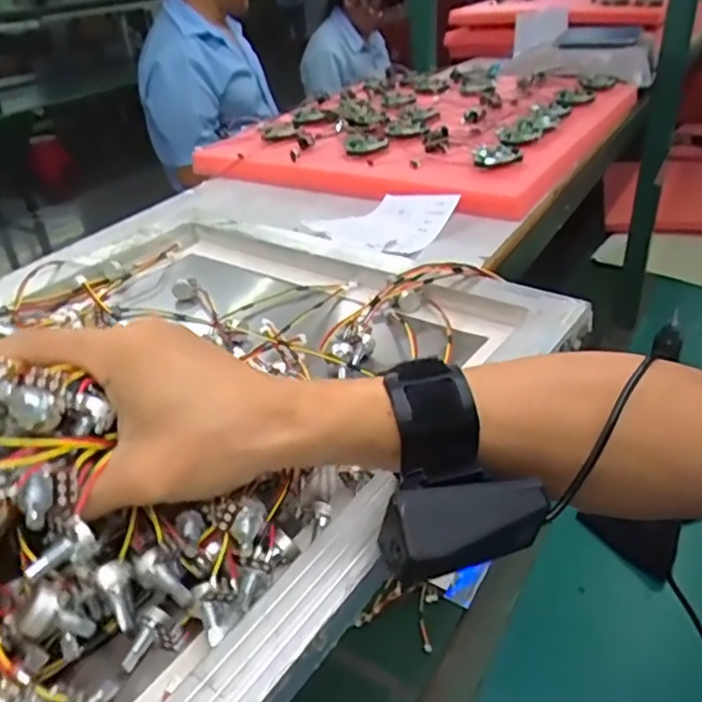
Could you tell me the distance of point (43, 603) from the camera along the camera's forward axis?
0.22m

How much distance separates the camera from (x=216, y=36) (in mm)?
1523

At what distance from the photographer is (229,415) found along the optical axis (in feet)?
0.83

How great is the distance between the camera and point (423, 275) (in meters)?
0.49

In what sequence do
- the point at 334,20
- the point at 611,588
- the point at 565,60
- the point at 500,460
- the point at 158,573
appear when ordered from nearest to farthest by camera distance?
the point at 158,573
the point at 500,460
the point at 611,588
the point at 565,60
the point at 334,20

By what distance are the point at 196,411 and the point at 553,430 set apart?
0.15m

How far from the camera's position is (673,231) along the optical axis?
1615 mm

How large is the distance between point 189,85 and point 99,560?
4.536 ft

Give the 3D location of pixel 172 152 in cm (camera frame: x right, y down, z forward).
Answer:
(-41.4, -46.1, 148.6)

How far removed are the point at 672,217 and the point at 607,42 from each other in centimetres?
68.9

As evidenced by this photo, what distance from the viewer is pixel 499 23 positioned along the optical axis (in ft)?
5.05

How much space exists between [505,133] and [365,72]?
1494 mm

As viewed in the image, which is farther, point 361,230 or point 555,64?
point 555,64

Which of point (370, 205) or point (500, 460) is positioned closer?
point (500, 460)

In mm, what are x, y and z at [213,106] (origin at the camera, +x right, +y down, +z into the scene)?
(-320, -569, 1488)

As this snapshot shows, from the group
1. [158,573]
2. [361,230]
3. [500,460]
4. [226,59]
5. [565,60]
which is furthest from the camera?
[226,59]

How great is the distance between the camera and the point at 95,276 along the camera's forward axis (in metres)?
0.57

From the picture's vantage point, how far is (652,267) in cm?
162.3

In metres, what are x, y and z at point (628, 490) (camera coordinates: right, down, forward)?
(0.128, 0.064, 0.295)

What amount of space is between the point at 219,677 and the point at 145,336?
0.440 ft

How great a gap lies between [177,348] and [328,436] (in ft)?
0.24

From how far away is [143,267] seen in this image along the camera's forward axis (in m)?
0.59

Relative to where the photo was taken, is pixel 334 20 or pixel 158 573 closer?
pixel 158 573
